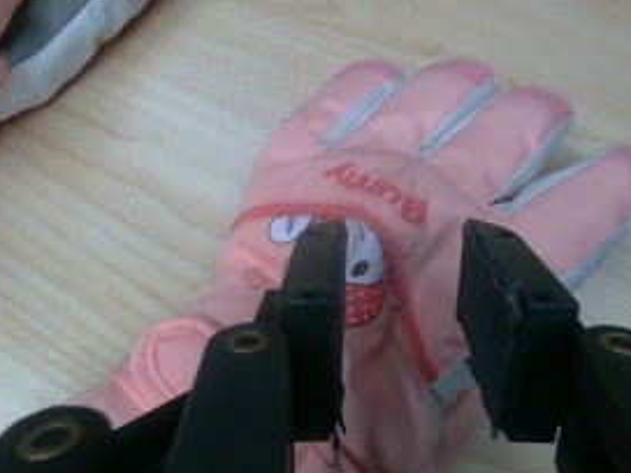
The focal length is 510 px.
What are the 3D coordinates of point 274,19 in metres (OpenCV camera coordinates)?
(-0.017, -0.092, 0.215)

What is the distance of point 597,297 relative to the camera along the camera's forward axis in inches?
6.61

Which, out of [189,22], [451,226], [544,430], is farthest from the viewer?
[189,22]

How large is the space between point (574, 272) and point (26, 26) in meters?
0.199

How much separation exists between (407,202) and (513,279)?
0.194ft

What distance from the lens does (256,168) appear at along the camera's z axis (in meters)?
0.172

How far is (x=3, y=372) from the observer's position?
16.7cm

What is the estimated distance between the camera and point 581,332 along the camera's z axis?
69 millimetres

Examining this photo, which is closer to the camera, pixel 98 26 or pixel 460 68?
pixel 460 68

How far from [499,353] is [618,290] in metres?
0.120

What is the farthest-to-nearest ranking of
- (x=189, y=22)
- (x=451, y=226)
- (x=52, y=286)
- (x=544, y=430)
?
1. (x=189, y=22)
2. (x=52, y=286)
3. (x=451, y=226)
4. (x=544, y=430)

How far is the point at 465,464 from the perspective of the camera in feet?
0.498

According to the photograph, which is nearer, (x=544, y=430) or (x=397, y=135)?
(x=544, y=430)

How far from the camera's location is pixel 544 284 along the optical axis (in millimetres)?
74

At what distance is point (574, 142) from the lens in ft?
0.624

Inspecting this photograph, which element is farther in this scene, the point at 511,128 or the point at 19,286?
the point at 19,286

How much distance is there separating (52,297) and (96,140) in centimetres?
6.1

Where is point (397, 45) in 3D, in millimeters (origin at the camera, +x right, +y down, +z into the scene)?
(35, -80, 209)

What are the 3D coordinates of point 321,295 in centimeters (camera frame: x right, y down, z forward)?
(0.1, 0.9, 7.5)

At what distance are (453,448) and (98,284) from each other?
0.413 ft

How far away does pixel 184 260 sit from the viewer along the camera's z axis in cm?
17.9

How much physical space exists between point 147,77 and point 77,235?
0.226ft

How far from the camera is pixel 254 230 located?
145 mm
